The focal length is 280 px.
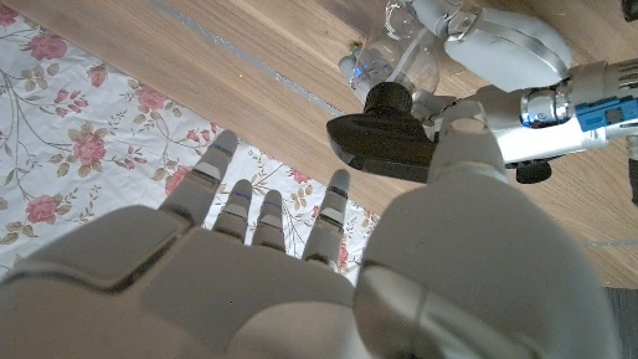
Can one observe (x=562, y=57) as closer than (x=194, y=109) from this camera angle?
Yes

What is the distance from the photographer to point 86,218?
0.49 metres

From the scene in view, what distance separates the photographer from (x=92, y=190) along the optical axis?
1.664ft

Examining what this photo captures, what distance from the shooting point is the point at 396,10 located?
0.26m

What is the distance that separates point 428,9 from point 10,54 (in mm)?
730

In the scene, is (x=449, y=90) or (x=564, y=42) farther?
(x=449, y=90)

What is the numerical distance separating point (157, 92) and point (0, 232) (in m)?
0.36

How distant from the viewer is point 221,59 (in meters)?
0.42

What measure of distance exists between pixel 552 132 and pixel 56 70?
2.525 feet

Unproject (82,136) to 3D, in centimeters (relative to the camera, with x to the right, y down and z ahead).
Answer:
(-47.3, -8.0, 51.7)

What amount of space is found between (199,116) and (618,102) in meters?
0.64

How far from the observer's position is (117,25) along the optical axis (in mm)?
429

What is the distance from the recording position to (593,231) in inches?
19.07

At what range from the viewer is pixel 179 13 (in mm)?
367

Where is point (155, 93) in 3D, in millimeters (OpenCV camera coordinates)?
(-362, -175, 585)

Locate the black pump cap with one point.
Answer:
(386, 137)

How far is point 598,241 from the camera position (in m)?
0.50
